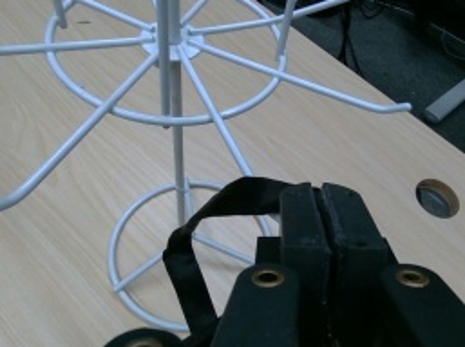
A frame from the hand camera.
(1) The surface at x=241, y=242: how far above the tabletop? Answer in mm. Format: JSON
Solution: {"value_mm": 0}
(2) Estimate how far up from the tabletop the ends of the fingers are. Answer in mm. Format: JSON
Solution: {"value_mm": 224}
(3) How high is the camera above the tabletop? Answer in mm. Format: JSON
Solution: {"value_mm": 318}
